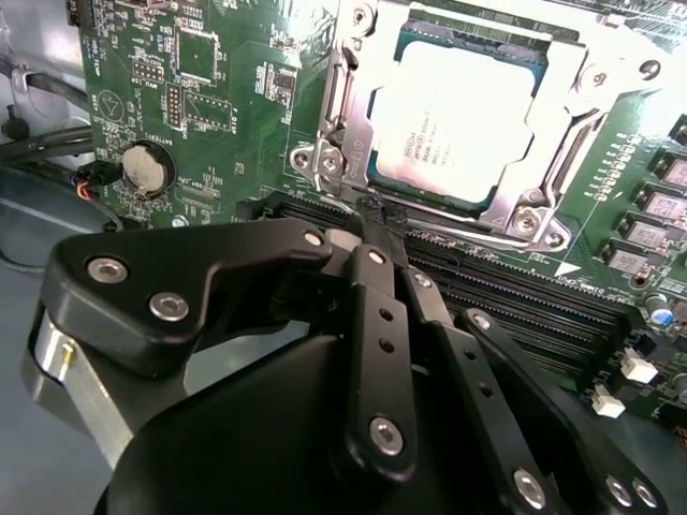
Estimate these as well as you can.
- From the camera, how far is point (415, 484) in centimetres?
- 6.7 centimetres.
- How far does point (279, 460) lie from the point of view of this shot in centimetres?
- 6.1 centimetres.
- How far back from point (545, 26) is point (312, 184) along the optical axis in centimetres?
- 4.5 centimetres.
- Which is the more distant of point (522, 63) and point (388, 164)?
- Point (388, 164).
- What is the direct line distance between point (544, 40) and point (388, 164) in centimetres?
- 5.7 centimetres.
